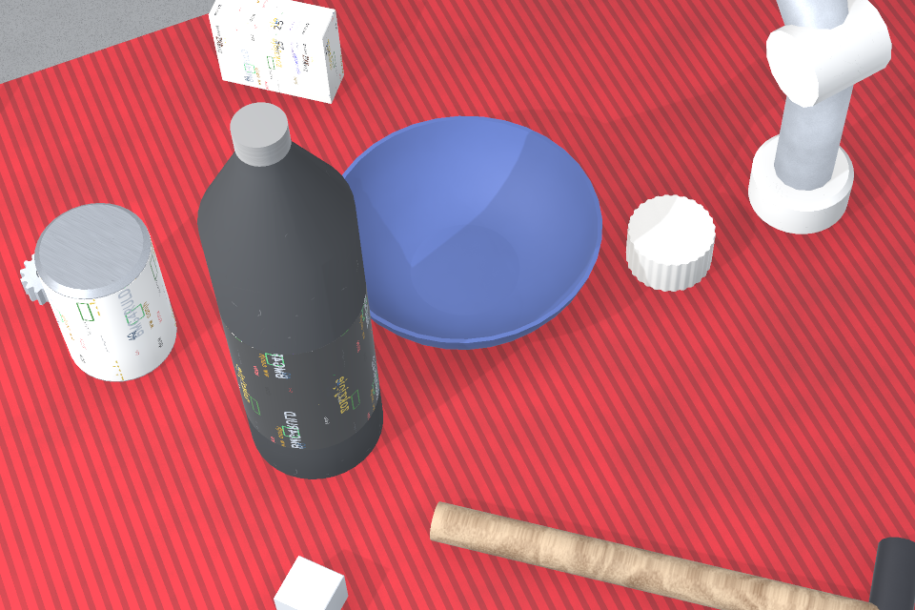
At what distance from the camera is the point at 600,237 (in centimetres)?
119.8

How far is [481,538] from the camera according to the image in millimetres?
1119

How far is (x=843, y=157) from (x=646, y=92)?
6.39 inches

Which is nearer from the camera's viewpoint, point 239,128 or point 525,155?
point 239,128

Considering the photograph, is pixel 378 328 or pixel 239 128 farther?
pixel 378 328

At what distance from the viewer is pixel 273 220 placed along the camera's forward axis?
95.8 cm

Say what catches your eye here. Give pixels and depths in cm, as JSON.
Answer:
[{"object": "bottle", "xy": [293, 299], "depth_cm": 99.4}, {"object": "cap", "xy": [670, 243], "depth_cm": 122.4}]

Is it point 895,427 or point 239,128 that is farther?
point 895,427

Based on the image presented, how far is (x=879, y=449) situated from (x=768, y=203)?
19.1 centimetres

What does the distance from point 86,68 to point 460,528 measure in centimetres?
49.3

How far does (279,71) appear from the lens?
4.350 ft

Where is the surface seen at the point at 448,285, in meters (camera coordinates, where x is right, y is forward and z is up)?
(-0.006, 1.245, 0.013)

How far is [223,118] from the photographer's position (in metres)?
1.337

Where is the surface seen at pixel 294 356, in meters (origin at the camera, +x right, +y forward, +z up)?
(-0.095, 1.043, -0.030)

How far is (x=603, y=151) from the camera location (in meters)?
1.309

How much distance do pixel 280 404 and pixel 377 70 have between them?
0.360 meters

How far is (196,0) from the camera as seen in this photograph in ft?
8.346

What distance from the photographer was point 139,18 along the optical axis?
8.296ft
